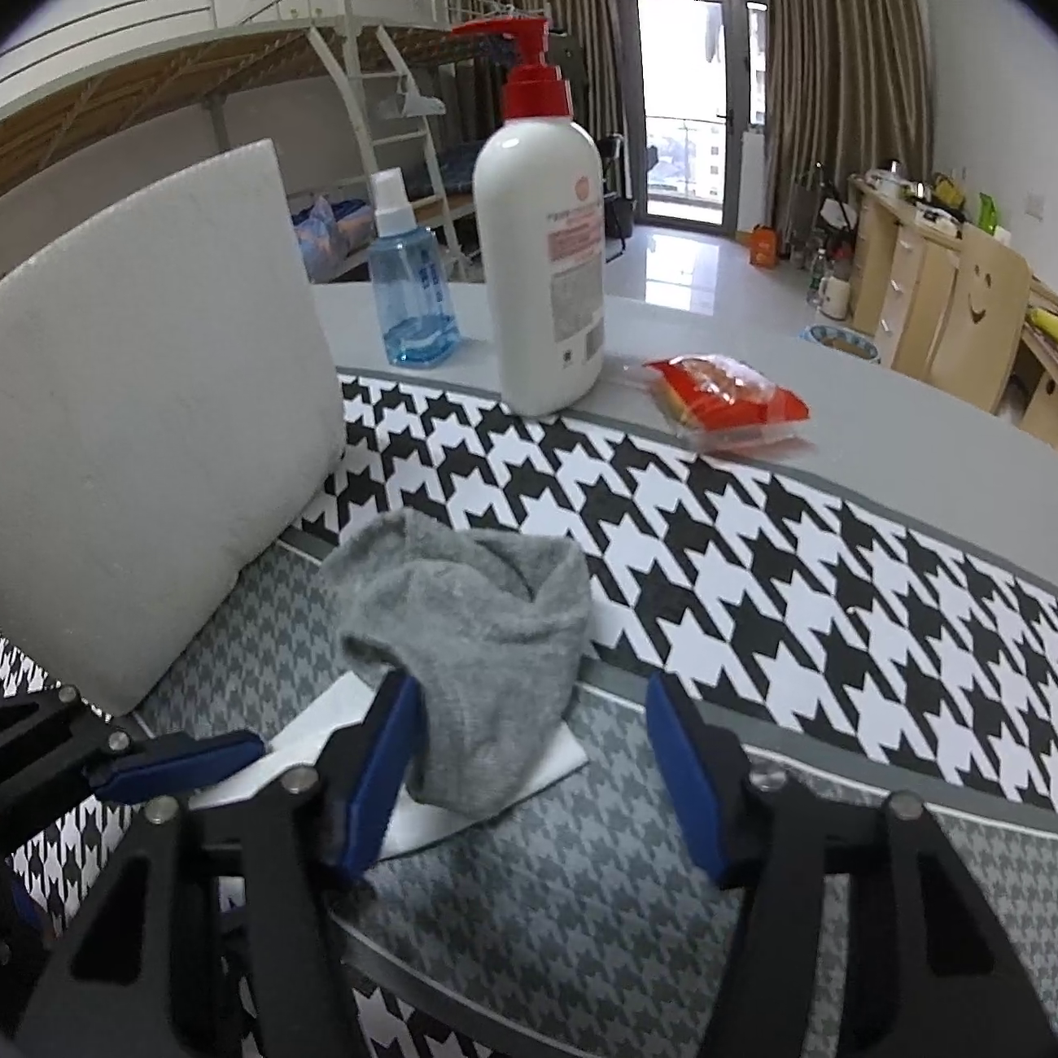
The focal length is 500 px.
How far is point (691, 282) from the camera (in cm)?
222.6
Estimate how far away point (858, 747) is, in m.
0.13
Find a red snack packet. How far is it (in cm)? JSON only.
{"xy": [727, 400], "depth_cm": 20.8}
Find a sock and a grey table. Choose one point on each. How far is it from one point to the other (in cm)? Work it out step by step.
Sock: pixel (483, 652), depth ≈ 13.0 cm
Grey table: pixel (938, 465), depth ≈ 20.8 cm
Difference across the image ≈ 25.3 cm
Depth difference = 20.8 - 13.0 = 7.8 cm
Straight-line distance = sqrt(difference across the image^2 + depth difference^2) = sqrt(25.3^2 + 7.8^2) = 26.5 cm
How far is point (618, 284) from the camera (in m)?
2.23
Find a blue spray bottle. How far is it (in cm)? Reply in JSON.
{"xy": [413, 277], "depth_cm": 25.6}
